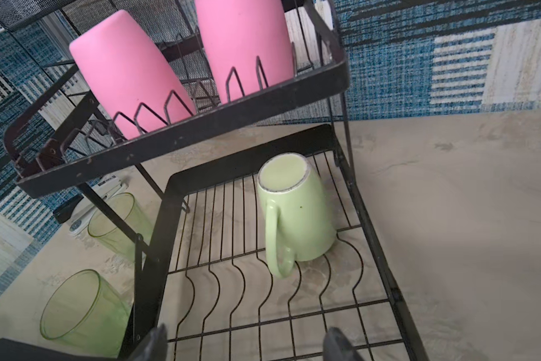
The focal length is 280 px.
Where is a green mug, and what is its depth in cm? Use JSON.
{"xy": [301, 232], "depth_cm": 31.2}
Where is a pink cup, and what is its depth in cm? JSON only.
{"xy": [129, 74], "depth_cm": 24.2}
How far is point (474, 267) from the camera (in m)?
0.297
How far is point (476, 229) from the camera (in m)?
0.322
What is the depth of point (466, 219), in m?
0.333
